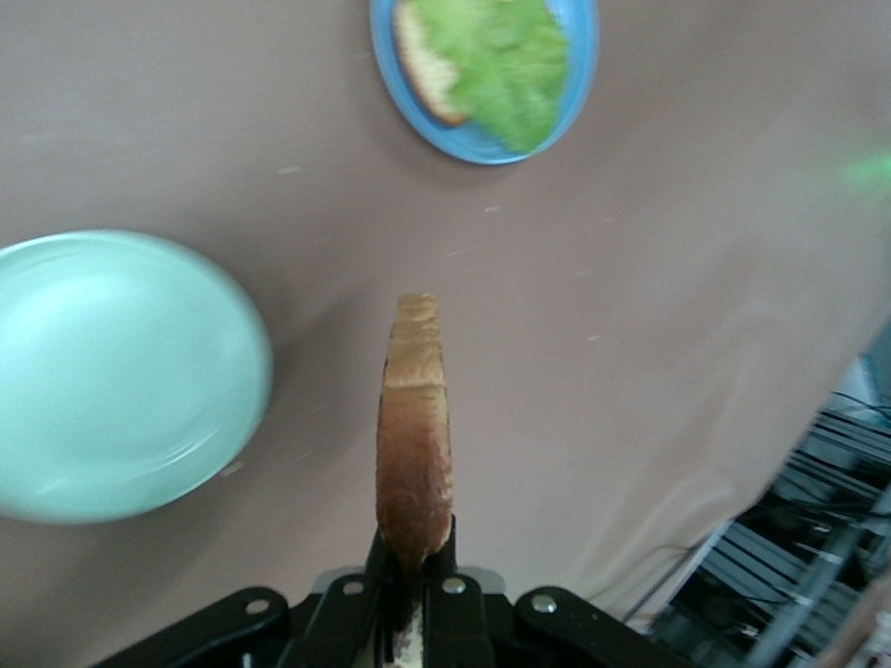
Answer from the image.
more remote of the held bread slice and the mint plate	the mint plate
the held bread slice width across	18 millimeters
